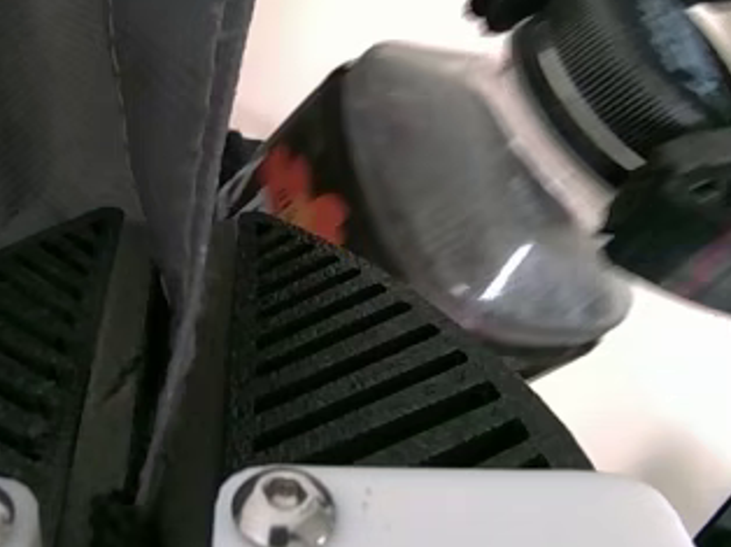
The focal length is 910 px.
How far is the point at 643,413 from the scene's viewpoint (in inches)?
21.09

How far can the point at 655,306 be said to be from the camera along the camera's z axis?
555mm

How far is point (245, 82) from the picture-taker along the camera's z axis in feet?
1.35

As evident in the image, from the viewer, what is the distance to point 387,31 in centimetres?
46.6

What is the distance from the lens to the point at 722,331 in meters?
0.59

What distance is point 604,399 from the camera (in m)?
0.52

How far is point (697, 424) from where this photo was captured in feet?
1.84

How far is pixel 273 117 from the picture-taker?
0.42 m
